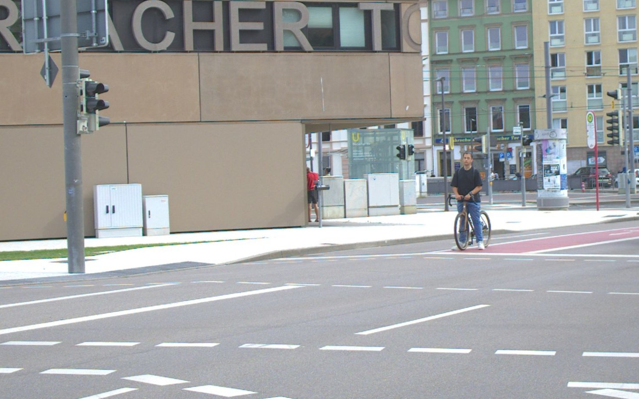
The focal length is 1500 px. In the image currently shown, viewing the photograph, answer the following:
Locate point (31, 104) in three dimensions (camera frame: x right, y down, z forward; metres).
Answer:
(-7.10, -2.35, 37.00)

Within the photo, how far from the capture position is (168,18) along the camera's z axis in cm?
3853

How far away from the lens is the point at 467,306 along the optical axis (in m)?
16.1

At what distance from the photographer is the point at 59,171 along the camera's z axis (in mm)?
37302

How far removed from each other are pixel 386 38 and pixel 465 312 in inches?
1018

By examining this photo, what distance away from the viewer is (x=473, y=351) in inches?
482

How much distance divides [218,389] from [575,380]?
99.5 inches

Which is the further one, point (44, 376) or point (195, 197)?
point (195, 197)

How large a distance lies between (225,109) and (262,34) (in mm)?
2342

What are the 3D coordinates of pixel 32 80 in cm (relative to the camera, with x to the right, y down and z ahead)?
(-709, -293, 3703)

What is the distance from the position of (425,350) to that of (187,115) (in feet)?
88.0

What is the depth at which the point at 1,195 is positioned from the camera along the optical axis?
3675cm

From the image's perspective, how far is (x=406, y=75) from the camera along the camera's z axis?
4078 centimetres

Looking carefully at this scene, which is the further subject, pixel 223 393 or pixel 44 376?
pixel 44 376

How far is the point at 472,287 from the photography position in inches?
737

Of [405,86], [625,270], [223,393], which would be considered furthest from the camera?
[405,86]

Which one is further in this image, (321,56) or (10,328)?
(321,56)

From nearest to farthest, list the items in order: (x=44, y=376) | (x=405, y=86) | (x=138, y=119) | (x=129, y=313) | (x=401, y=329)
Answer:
(x=44, y=376)
(x=401, y=329)
(x=129, y=313)
(x=138, y=119)
(x=405, y=86)

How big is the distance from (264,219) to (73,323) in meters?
24.6

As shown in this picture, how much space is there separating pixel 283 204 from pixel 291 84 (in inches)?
126

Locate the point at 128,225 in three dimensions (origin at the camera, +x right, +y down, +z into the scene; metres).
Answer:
(-4.76, 0.64, 37.40)

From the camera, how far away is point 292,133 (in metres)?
39.6

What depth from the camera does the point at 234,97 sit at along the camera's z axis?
128ft
